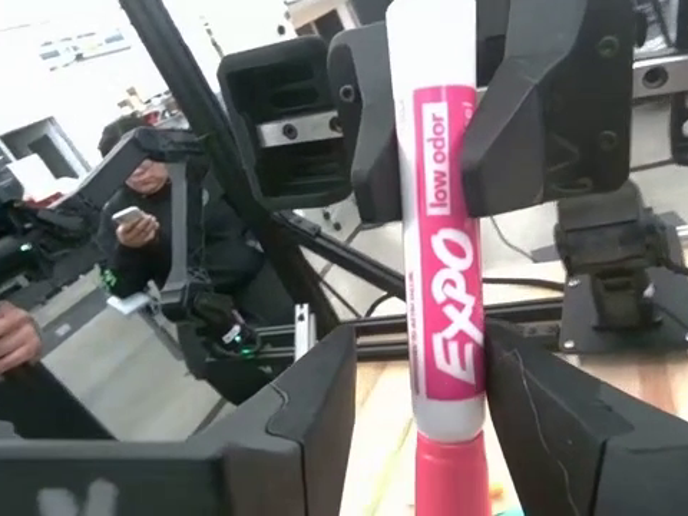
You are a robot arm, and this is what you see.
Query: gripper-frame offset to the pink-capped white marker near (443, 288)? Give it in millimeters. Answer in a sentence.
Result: The move is 4 mm right, 17 mm up and 9 mm back.
